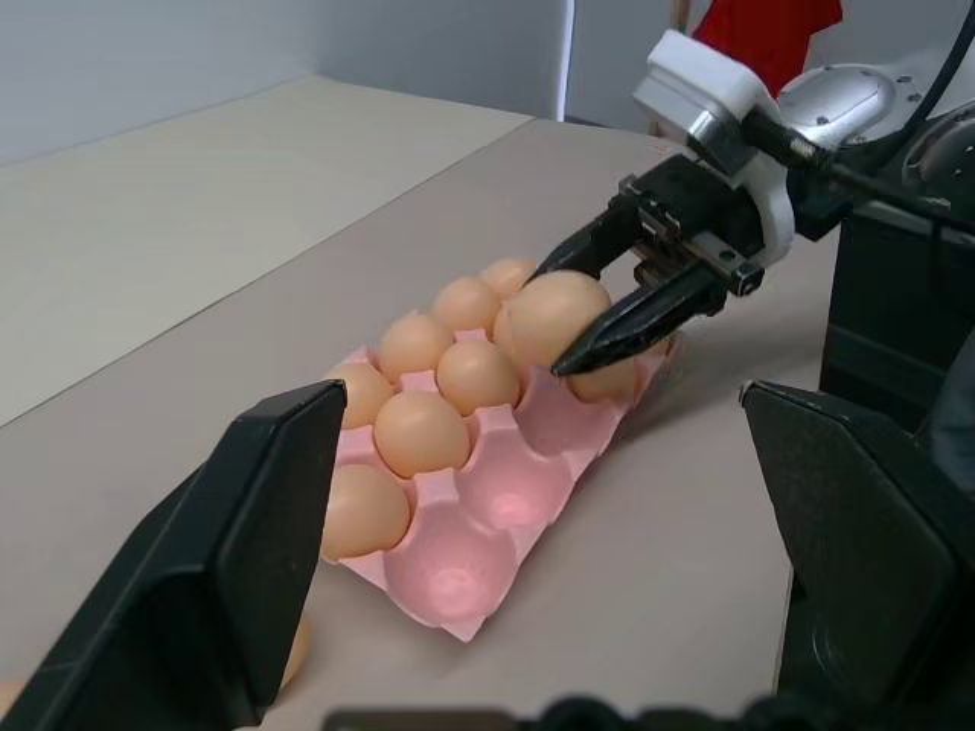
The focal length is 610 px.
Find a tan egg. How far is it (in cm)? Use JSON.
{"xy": [476, 373], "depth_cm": 27.7}
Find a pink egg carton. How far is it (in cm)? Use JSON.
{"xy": [482, 513], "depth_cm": 25.3}
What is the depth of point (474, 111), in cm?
79.8
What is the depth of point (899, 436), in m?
0.07
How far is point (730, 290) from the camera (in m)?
0.26
